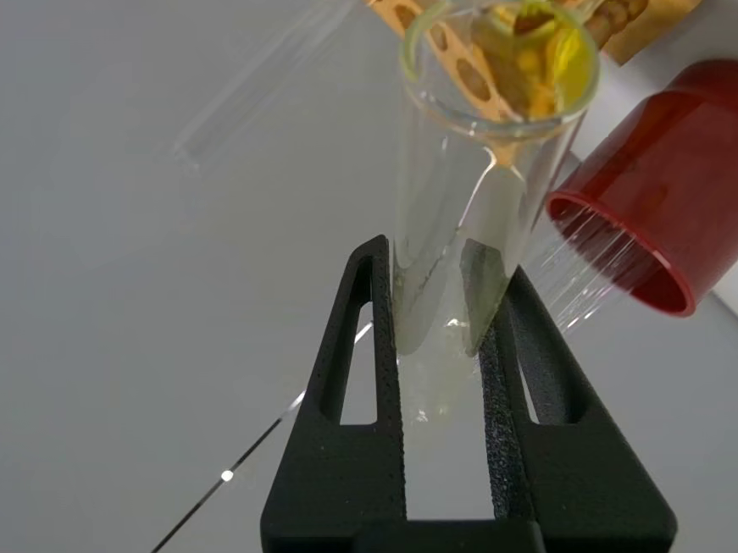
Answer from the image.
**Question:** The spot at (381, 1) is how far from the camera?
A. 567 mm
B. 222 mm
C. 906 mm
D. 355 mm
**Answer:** B

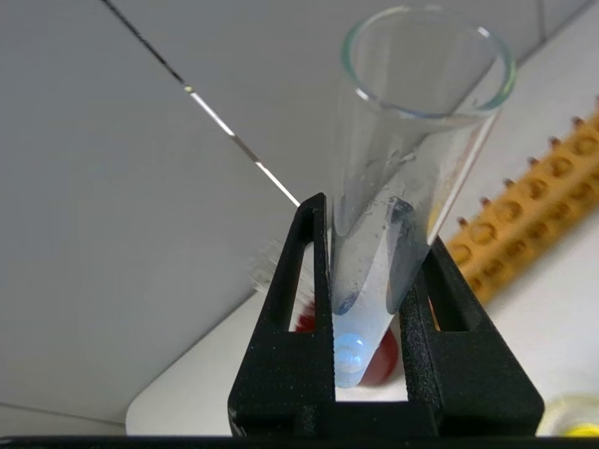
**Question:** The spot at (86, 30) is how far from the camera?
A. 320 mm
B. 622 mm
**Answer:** A

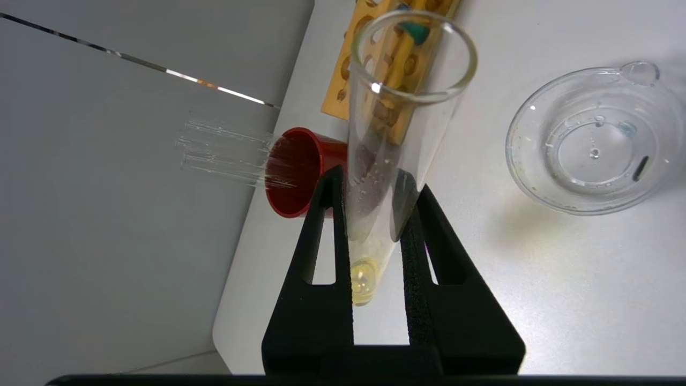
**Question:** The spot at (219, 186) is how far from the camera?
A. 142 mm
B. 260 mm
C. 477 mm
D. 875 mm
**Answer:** C

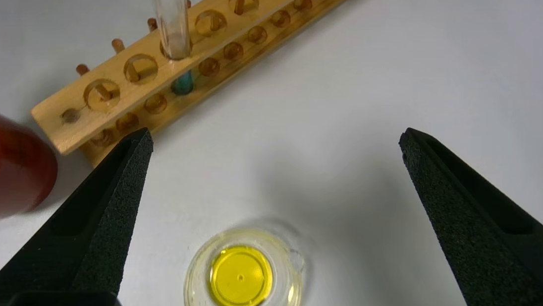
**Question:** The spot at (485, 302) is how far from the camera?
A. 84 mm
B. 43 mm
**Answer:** A

